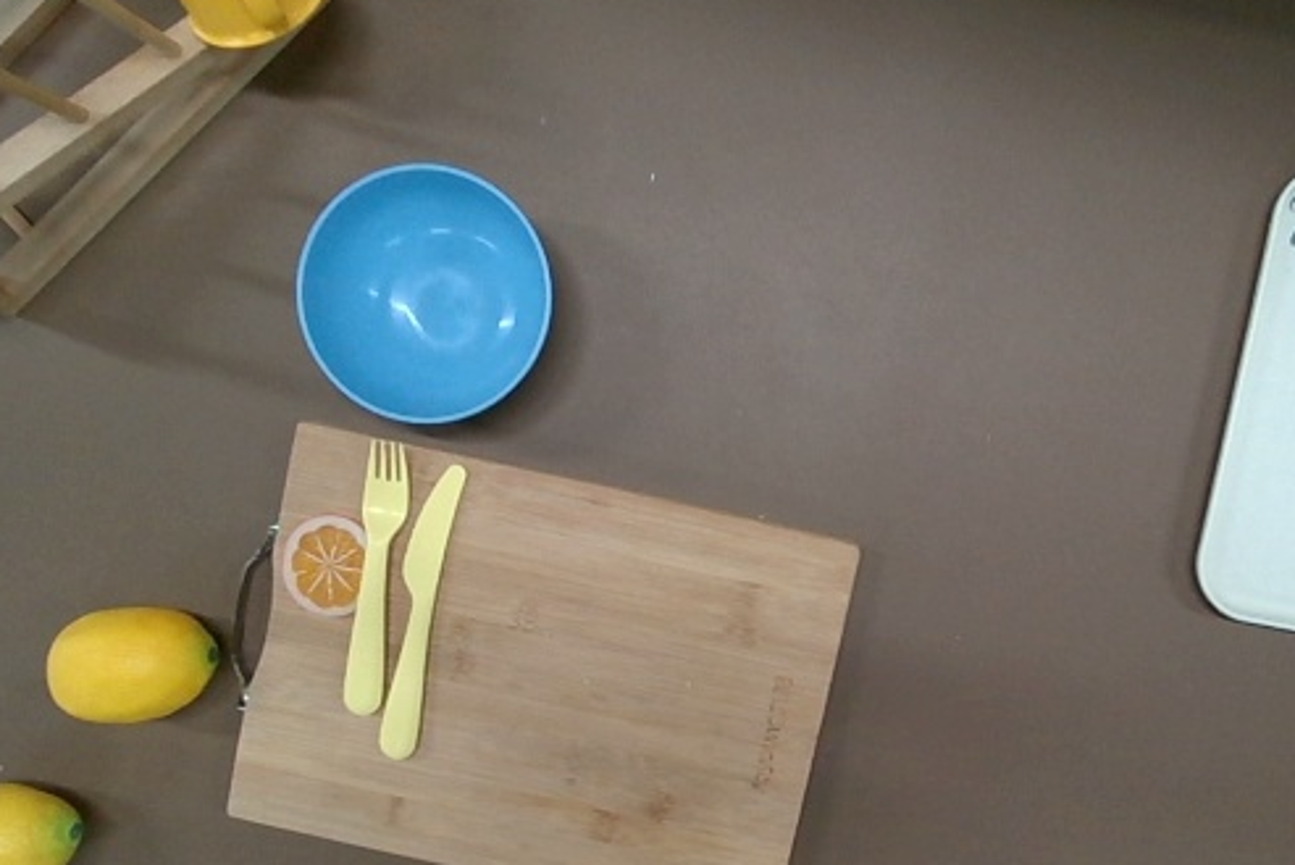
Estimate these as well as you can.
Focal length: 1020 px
[request] Before I do anything, I need to know how wide the orange located at (x=324, y=548) is. I need it in mm. Digits only.
[reply] 47
[request] Guess how far the orange located at (x=324, y=548) is from the lens. I need it in mm. Digits only.
[reply] 581
[request] Does the blue bowl fit in 300 mm of space side to side? (Y/N)
[reply] Y
[request] what depth is the blue bowl at
I need it in mm. Digits only.
[reply] 572
